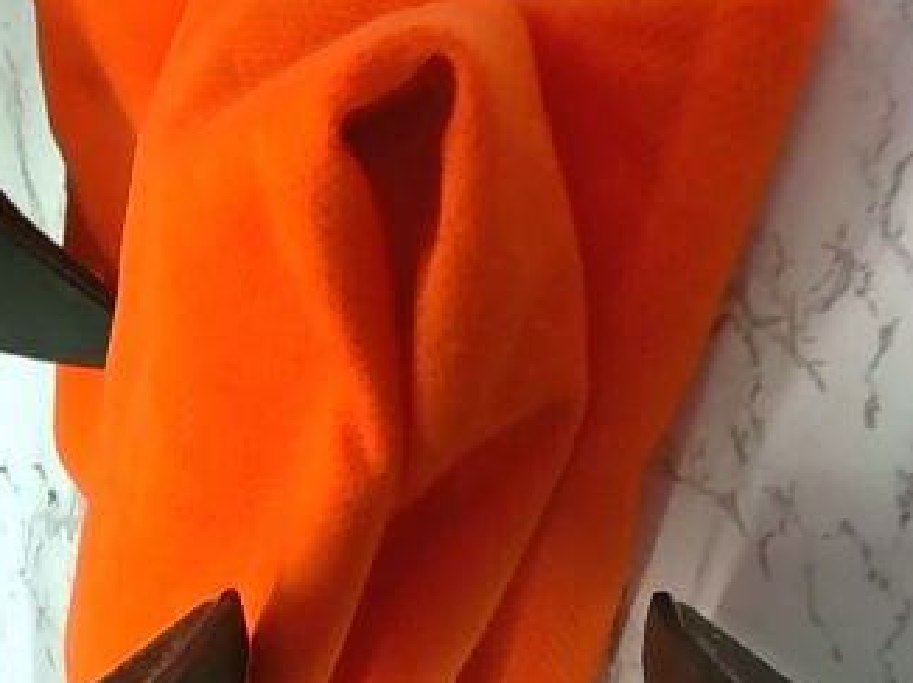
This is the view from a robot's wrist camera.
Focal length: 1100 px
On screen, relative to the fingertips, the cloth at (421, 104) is higher.
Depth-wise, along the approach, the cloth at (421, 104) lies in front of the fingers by 0.8 inches.
